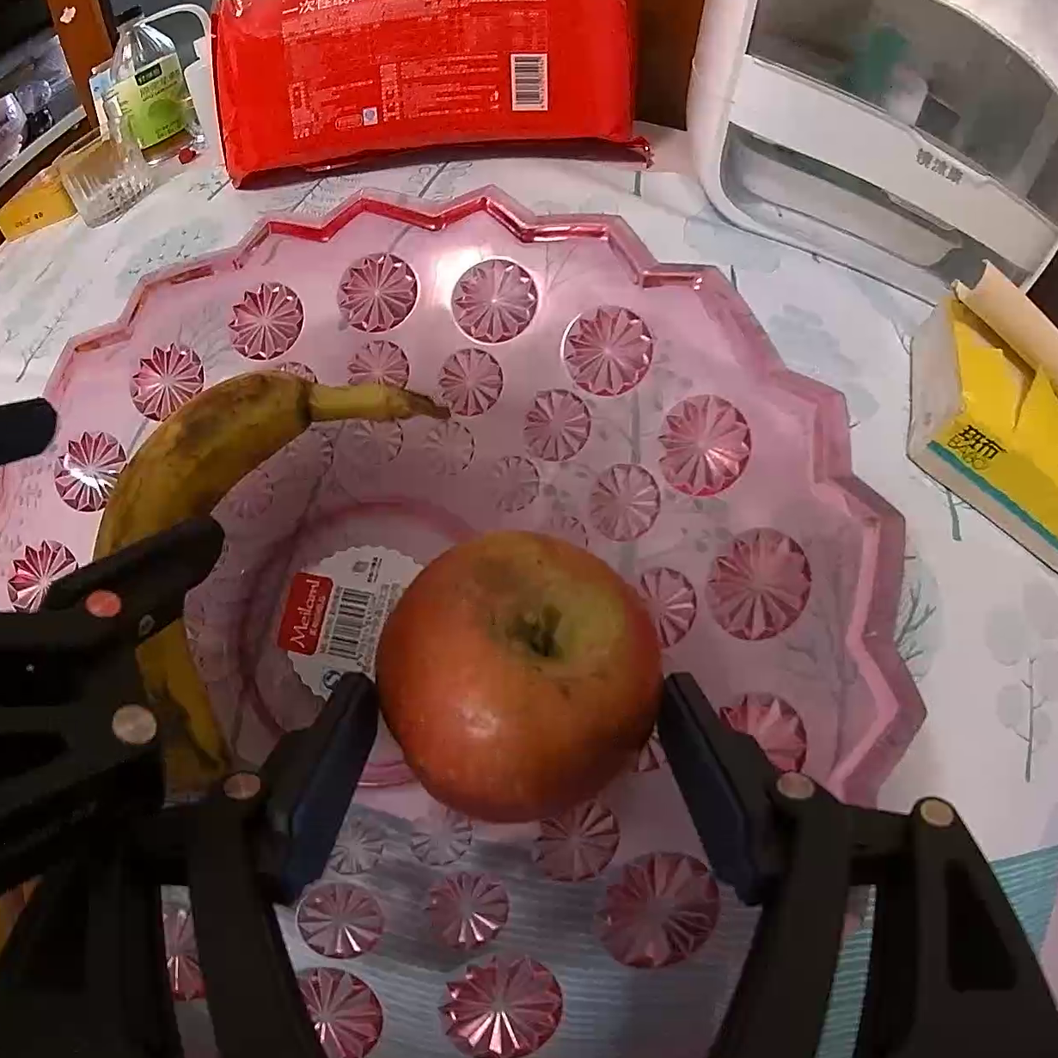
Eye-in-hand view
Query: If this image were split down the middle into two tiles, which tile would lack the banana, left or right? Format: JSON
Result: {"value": "right"}
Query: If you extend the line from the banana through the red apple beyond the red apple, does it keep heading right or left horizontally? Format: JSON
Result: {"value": "right"}
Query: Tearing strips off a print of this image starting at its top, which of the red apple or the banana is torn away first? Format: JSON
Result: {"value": "the banana"}
